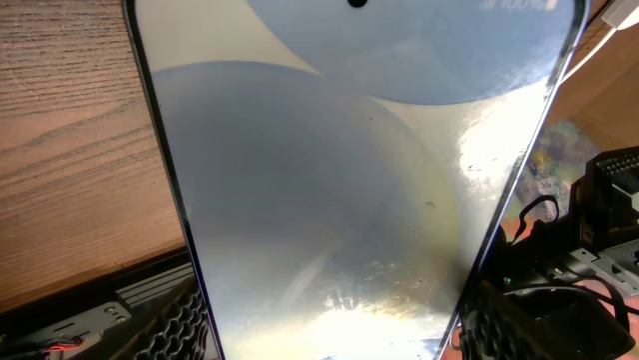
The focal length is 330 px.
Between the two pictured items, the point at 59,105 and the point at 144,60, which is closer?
the point at 144,60

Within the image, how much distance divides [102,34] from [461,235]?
0.164 metres

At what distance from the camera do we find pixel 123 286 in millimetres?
309

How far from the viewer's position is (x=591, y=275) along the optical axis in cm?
28.7

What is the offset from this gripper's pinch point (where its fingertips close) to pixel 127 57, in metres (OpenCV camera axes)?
(-0.092, -0.093, 0.060)

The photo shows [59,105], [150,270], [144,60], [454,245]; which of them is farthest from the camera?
[150,270]

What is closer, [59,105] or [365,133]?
[365,133]

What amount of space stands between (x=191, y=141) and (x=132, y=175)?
0.189 metres

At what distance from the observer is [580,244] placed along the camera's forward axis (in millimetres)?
284

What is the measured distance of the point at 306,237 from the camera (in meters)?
0.075

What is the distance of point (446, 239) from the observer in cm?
7.7

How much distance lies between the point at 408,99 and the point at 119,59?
15.4 cm

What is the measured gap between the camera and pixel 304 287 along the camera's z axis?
0.277ft

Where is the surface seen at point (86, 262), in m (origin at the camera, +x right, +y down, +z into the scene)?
(-0.202, 0.070, 0.277)

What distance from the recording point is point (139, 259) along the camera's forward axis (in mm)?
316

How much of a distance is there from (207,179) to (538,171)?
1.034 m

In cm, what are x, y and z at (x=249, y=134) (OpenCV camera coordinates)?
(-1.3, -0.9, 6.1)

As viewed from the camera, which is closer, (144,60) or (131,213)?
(144,60)

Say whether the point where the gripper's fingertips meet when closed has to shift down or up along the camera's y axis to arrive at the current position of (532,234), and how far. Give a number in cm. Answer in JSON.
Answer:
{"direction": "down", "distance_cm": 2.3}

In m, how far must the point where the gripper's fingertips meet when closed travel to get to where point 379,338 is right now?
0.024

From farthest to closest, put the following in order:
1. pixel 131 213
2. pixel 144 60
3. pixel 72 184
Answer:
pixel 131 213 → pixel 72 184 → pixel 144 60

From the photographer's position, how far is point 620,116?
70.4cm

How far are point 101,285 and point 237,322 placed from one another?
282 mm

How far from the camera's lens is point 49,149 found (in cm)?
17.4

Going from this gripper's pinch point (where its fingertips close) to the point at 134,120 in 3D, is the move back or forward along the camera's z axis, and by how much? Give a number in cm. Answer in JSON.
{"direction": "forward", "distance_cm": 9.0}

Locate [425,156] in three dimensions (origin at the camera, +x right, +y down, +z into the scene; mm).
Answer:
(21, -5, 64)

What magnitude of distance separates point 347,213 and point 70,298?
1.061 ft
